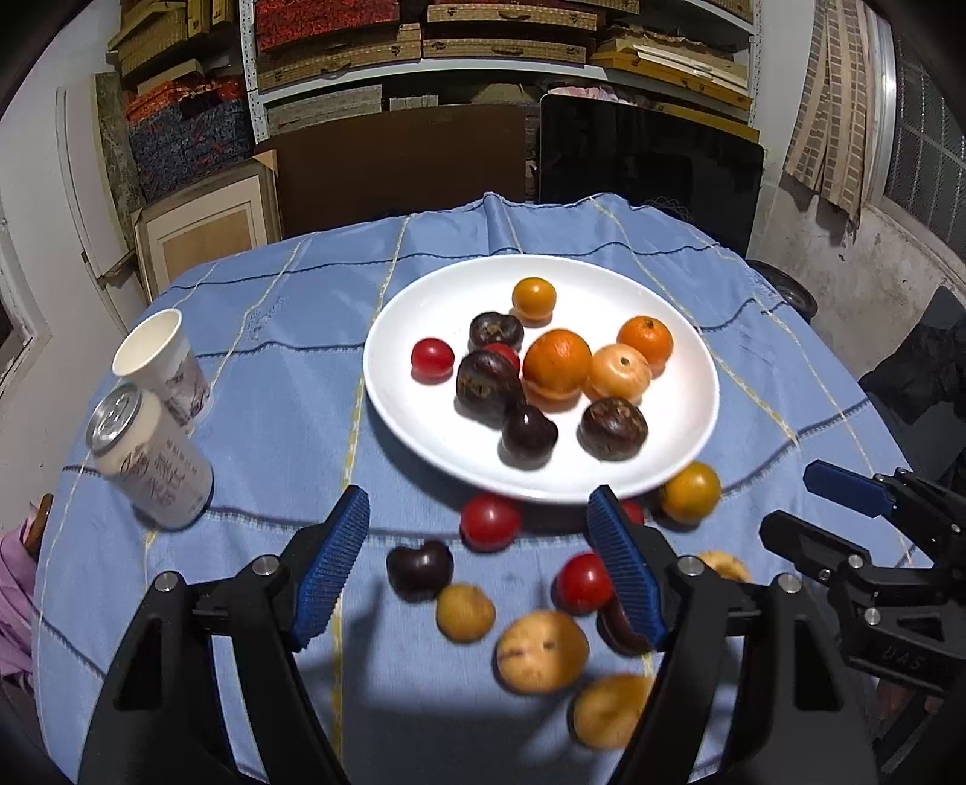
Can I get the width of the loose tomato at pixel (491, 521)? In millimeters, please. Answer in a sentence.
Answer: It measures about 31 millimeters.
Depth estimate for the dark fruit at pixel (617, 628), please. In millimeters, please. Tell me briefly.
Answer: Roughly 142 millimeters.
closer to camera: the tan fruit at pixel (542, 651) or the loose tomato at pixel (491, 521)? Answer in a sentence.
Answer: That's the tan fruit.
